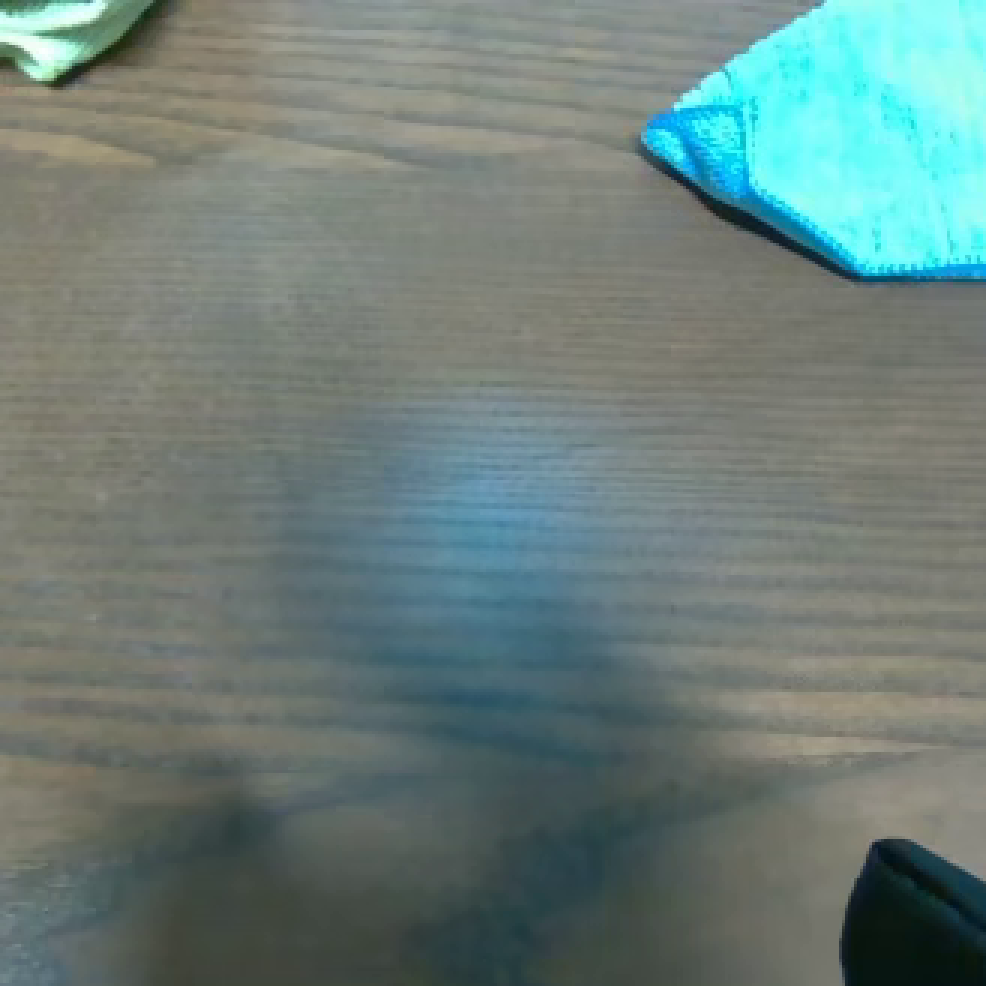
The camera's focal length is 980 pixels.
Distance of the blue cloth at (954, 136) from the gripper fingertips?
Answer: 30.0 cm
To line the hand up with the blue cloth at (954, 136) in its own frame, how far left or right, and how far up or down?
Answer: right by 16.9 cm, then up by 5.4 cm
